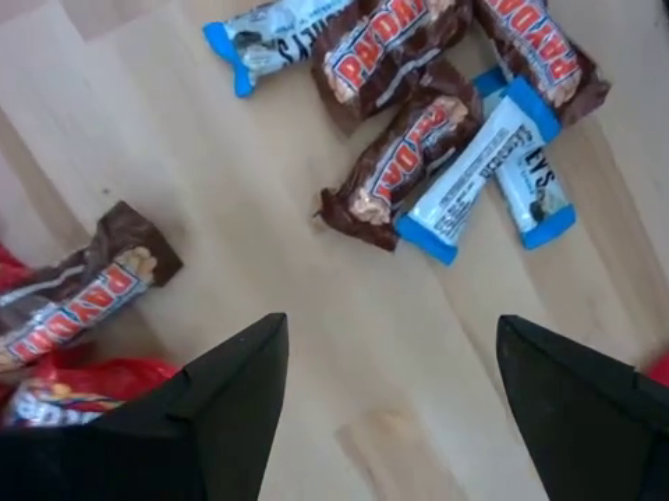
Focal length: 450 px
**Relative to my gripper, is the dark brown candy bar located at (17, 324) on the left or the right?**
left

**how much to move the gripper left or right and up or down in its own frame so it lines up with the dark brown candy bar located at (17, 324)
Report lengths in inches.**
left: 5.8, then down: 1.3

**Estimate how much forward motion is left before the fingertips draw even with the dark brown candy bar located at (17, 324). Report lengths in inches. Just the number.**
2.5

